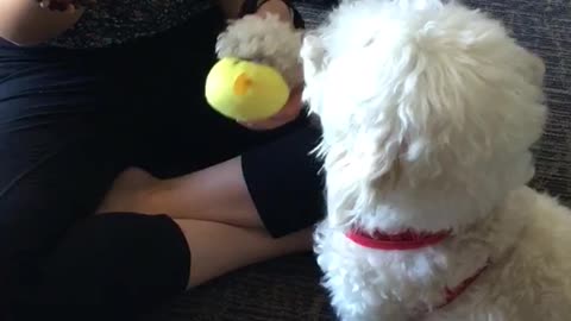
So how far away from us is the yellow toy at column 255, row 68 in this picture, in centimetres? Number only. 163.1
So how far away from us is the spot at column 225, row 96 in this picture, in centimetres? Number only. 161.6
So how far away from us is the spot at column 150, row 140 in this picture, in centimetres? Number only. 190.5
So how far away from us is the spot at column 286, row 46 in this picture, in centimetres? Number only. 167.2
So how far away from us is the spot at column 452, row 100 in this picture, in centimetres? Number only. 141.0
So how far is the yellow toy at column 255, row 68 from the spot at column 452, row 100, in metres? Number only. 0.306
